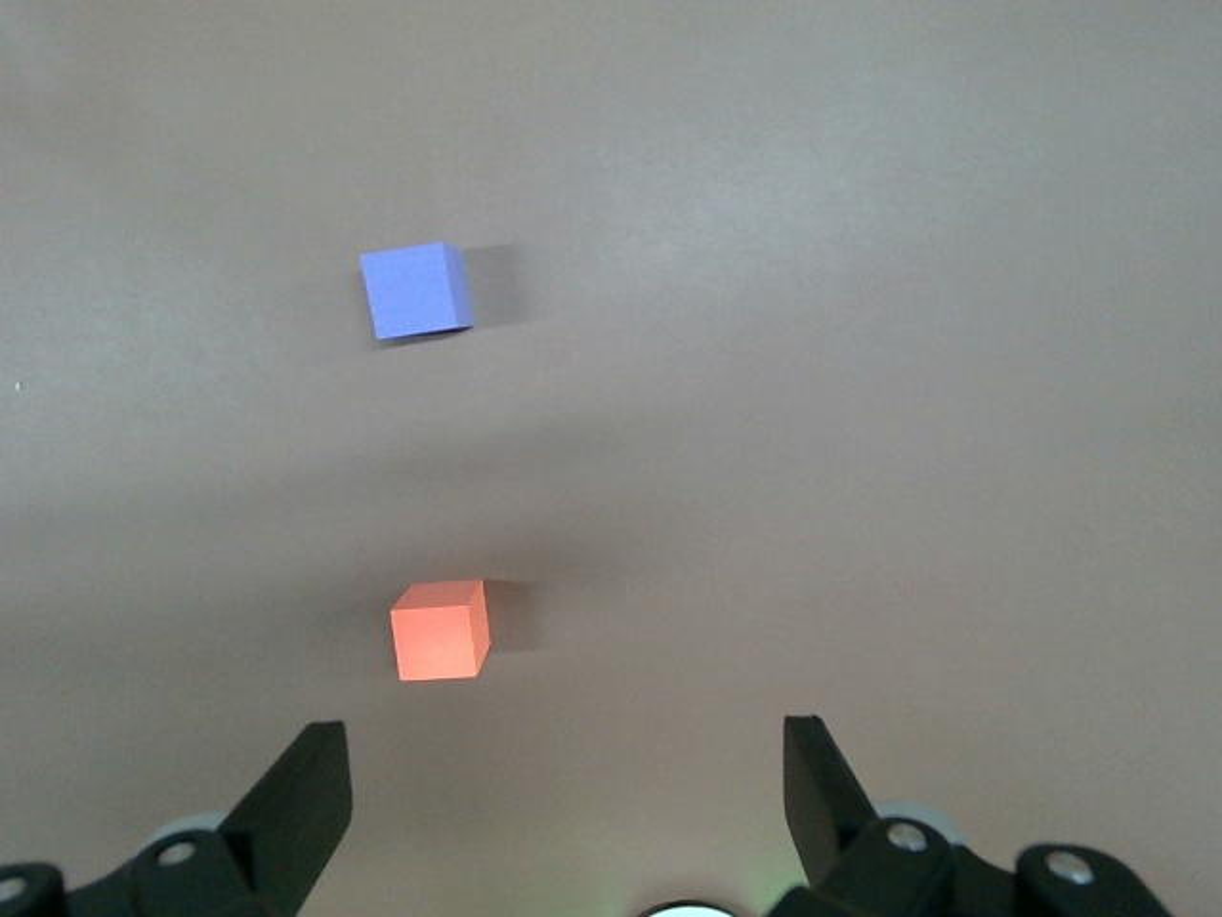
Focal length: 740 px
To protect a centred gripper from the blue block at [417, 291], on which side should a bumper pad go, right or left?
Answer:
Left
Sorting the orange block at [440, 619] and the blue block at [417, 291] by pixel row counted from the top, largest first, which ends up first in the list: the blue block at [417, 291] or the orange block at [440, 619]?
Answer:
The orange block
